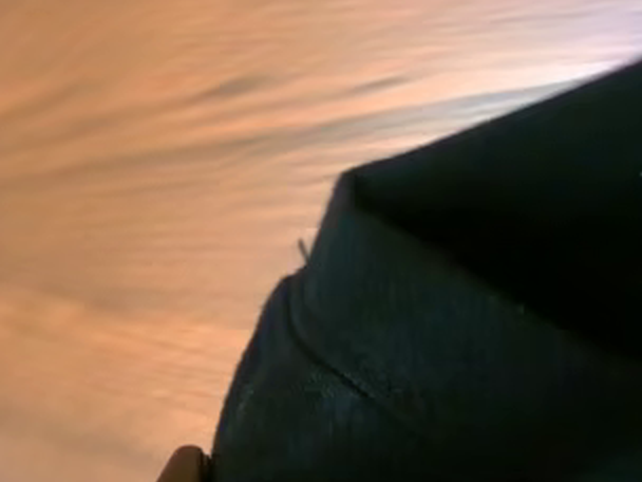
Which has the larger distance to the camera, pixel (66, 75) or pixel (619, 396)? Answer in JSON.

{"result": "pixel (66, 75)"}

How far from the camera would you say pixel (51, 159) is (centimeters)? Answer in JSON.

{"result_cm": 35.9}

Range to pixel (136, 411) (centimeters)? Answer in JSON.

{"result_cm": 35.8}

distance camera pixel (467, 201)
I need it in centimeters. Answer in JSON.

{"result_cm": 28.2}

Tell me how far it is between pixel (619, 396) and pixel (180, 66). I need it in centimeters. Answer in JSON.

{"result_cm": 23.3}

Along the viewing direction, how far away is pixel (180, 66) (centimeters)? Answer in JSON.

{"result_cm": 32.8}

